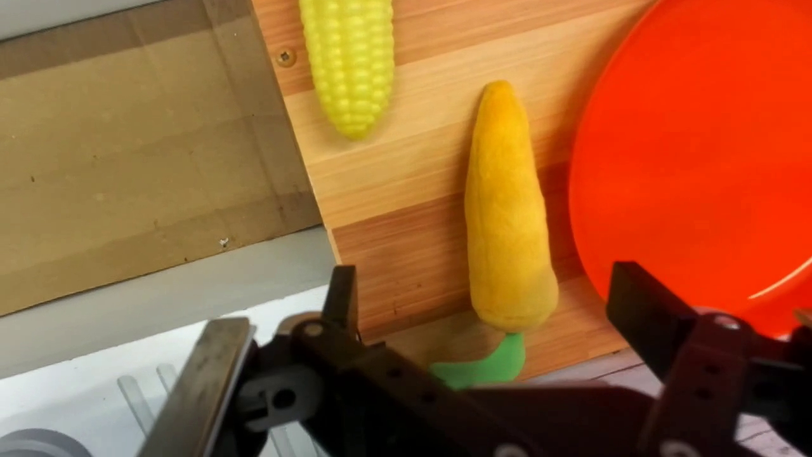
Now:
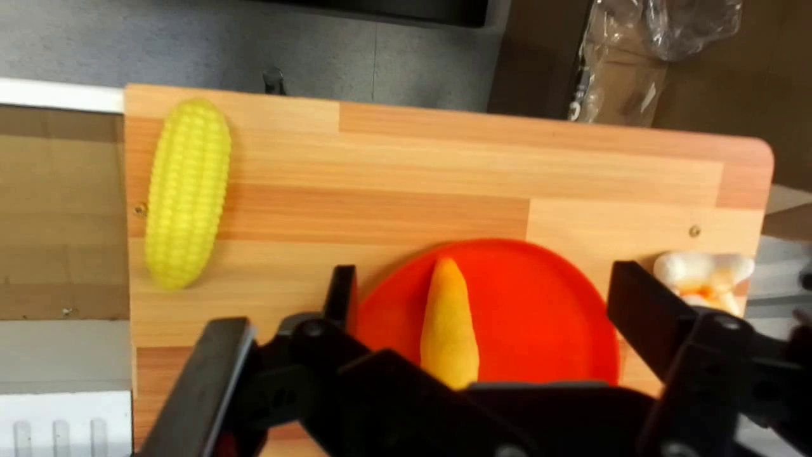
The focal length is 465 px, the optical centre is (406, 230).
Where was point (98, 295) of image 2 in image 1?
[248, 216]
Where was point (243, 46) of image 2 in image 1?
out of view
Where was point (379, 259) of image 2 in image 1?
[588, 39]
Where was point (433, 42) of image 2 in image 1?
out of view
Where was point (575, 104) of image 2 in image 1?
out of view
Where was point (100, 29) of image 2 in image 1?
out of view
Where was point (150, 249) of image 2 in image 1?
[324, 84]
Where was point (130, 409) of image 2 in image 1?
hidden
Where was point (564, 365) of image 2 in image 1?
out of view
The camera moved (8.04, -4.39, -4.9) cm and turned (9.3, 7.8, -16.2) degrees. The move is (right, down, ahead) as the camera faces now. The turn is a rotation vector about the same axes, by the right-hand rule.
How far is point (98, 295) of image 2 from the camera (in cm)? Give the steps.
Same point in image 1: (248, 216)
Lens distortion: small
Without the rotation = (248, 216) rotated by (-9.3, -7.8, 16.2) degrees = (174, 237)
Parallax in x = 174 - 98 = 76 px
Pixels from centre = 174 - 406 = -232 px
Depth = (focal length · move right - pixels from centre · move ahead) / parallax = (465 · 8.04 - (-232) · (-4.9)) / 76 = (3738.6 - 1136.8) / 76 = 2601.8 / 76 = 34.2 cm
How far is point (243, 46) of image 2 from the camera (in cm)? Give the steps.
Same point in image 1: out of view, so can't triangulate
Depth ≈ 82.5 cm
